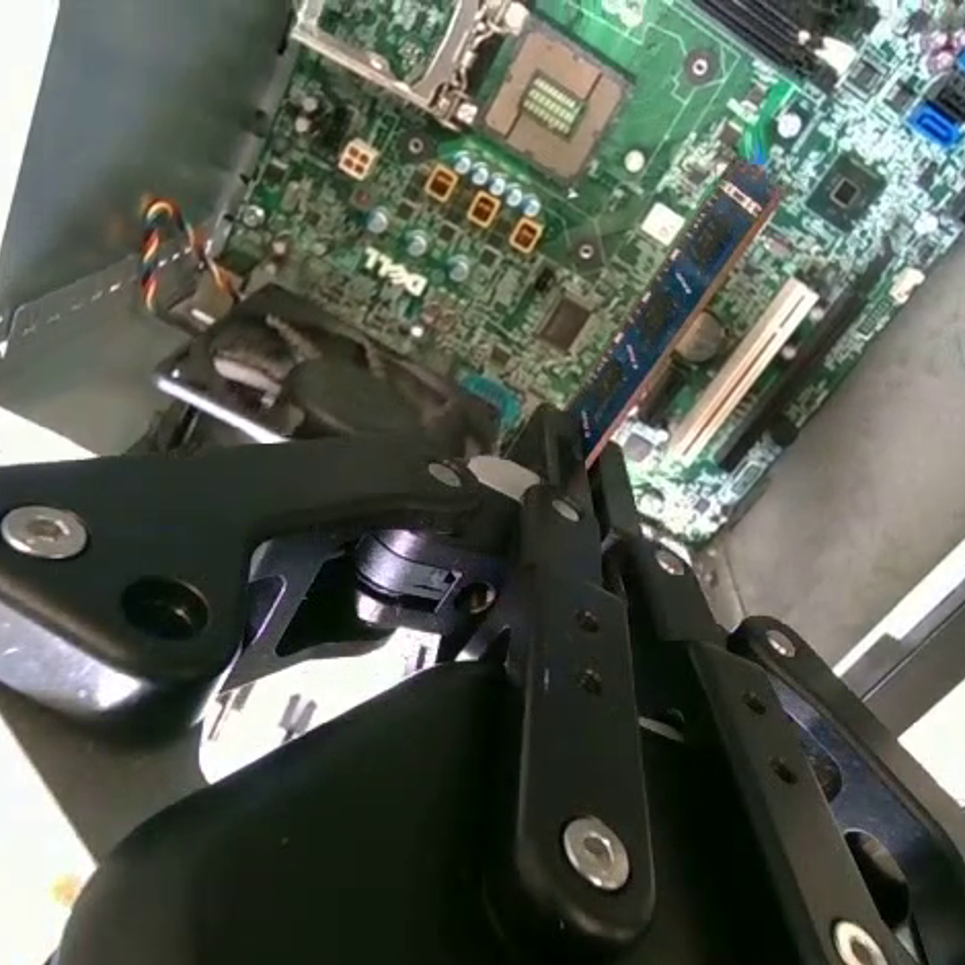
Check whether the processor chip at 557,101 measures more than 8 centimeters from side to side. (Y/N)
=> N
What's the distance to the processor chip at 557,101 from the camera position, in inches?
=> 11.5 inches
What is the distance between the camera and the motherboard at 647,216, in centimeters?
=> 31.1 centimeters
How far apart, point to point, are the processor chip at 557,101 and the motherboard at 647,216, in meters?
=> 0.053 meters
